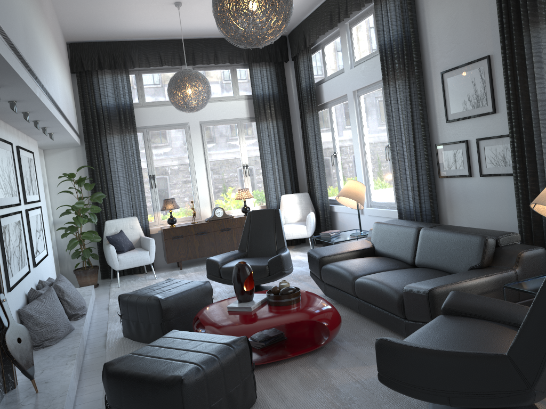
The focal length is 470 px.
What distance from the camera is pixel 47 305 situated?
359 cm

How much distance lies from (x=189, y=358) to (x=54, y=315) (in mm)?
1787

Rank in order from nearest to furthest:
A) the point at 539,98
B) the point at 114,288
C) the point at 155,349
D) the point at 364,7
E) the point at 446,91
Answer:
the point at 155,349 → the point at 539,98 → the point at 446,91 → the point at 364,7 → the point at 114,288

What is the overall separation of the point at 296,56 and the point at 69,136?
140 inches

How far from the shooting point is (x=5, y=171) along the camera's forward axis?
3.54m

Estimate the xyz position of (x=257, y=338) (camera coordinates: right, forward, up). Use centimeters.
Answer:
(-11, 334, -108)

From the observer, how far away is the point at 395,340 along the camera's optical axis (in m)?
2.07

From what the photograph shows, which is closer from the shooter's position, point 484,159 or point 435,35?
point 484,159

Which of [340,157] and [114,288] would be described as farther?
[340,157]

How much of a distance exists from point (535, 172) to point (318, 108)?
3.73 m

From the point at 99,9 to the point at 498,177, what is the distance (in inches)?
180

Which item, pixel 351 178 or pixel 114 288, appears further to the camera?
pixel 351 178

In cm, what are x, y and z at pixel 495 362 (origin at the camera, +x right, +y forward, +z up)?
(86, 181, -68)

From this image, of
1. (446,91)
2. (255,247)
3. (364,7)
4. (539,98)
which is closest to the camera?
(539,98)

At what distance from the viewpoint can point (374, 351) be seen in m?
3.01

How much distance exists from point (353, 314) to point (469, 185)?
156 cm

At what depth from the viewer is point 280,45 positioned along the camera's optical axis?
24.2ft

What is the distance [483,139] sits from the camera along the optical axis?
3919mm

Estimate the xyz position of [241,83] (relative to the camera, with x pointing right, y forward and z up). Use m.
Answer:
(-0.49, 7.35, 1.58)

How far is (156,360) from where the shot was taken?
7.67 ft

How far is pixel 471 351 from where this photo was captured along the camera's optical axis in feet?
6.14

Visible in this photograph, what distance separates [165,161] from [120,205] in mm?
902

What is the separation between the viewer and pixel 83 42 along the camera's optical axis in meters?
6.46
